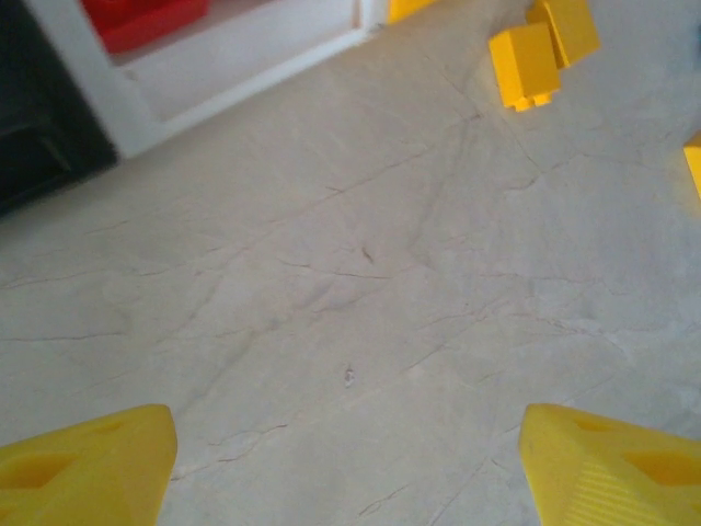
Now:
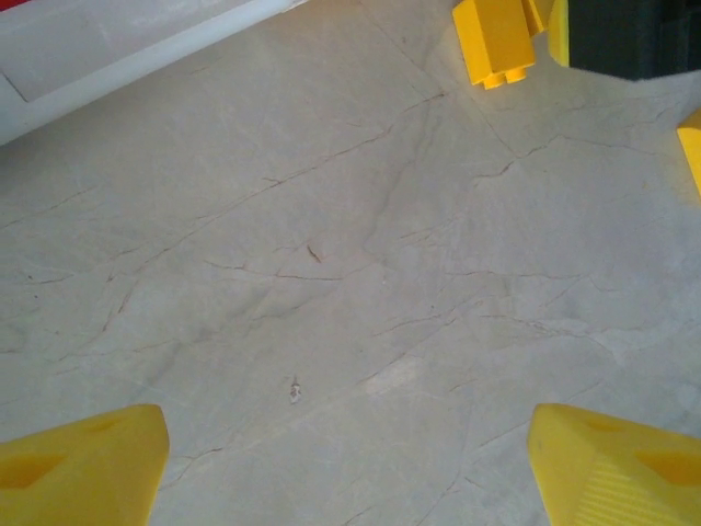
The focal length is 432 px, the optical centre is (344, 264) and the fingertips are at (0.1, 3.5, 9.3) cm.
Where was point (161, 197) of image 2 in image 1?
[242, 203]
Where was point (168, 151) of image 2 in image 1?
[249, 163]
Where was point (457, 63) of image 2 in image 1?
[491, 88]
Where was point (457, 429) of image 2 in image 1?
[486, 415]
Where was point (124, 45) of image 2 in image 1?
[232, 77]
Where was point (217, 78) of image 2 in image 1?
[291, 100]
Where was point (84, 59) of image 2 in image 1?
[203, 89]
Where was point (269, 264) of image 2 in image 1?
[330, 263]
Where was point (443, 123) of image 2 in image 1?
[478, 141]
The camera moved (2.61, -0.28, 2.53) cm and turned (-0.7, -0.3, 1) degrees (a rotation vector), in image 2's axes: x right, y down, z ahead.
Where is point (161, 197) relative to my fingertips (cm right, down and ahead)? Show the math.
Same point in image 1: (242, 203)
Lens distortion: small
Without the rotation = (242, 203) rotated by (0.7, 0.3, -1) degrees = (243, 199)
Parallax in x = 243 − 161 = 82 px
Pixels from centre = 243 − 344 = -101 px
Depth = (focal length × move right − pixels from centre × move ahead) ÷ parallax = (432 × 2.61 − (-101) × 2.53) ÷ 82 = (1127.52 − (-255.53)) ÷ 82 = 1383.05 ÷ 82 = 16.9 cm
Right of the camera = (x − centre x) × depth ÷ focal length = (161 − 344) × 16.9 ÷ 432 = -7.2 cm
Down from the camera = (y − centre y) × depth ÷ focal length = (197 − 264) × 16.9 ÷ 432 = -2.6 cm
Offset = (right, down, depth) − fingertips = (-7.2, -2.6, 16.9) − (0.1, 3.5, 9.3) = (-7.3, -6.1, 7.6) cm
Would the fingertips close on that exact spot? no
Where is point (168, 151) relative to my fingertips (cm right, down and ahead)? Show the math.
Same point in image 1: (249, 163)
Lens distortion: small
Without the rotation = (249, 163) rotated by (0.7, 0.3, -1) degrees = (249, 159)
Parallax in x = 249 − 168 = 81 px
Pixels from centre = 249 − 344 = -95 px
Depth = (focal length × move right − pixels from centre × move ahead) ÷ parallax = (432 × 2.61 − (-95) × 2.53) ÷ 81 = (1127.52 − (-240.35)) ÷ 81 = 1367.87 ÷ 81 = 16.9 cm
Right of the camera = (x − centre x) × depth ÷ focal length = (168 − 344) × 16.9 ÷ 432 = -6.9 cm
Down from the camera = (y − centre y) × depth ÷ focal length = (151 − 264) × 16.9 ÷ 432 = -4.4 cm
Offset = (right, down, depth) − fingertips = (-6.9, -4.4, 16.9) − (0.1, 3.5, 9.3) = (-7.0, -7.9, 7.6) cm
Would the fingertips close on that exact spot? no
